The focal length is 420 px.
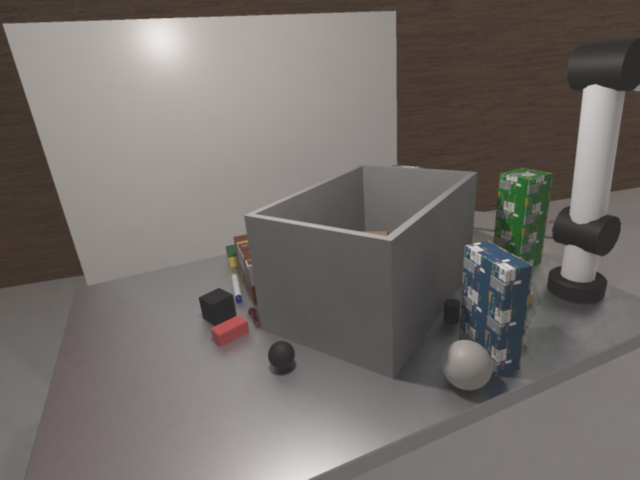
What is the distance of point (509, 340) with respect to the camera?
58.1 cm

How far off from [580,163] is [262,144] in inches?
32.27

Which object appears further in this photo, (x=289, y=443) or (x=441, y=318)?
(x=441, y=318)

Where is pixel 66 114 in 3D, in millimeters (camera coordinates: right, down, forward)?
(-616, -306, 1011)

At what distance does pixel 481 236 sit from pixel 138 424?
87.2cm

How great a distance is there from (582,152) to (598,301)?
10.71 inches

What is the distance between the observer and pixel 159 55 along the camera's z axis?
3.440 feet

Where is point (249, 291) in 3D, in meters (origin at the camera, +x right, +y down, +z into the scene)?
(-0.147, 0.107, 0.866)

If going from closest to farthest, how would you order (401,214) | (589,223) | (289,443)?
(289,443) → (589,223) → (401,214)

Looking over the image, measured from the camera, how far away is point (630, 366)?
72.62 inches

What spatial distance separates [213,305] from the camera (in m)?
0.759

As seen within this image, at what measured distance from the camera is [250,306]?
83.6 centimetres

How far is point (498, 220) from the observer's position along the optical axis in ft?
2.920

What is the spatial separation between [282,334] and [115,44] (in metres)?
0.818

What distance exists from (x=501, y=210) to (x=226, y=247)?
2.107 ft

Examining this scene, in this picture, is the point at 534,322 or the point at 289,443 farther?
the point at 534,322

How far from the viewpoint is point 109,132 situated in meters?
1.059

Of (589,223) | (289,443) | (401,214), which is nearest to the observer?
(289,443)

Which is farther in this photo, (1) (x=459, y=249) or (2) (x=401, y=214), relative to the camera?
(2) (x=401, y=214)

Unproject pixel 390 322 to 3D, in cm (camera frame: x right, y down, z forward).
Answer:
(9.7, 11.5, 57.6)

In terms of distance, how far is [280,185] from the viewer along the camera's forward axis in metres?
1.286

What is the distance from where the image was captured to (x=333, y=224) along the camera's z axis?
2.867 ft

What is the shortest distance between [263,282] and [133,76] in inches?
27.39
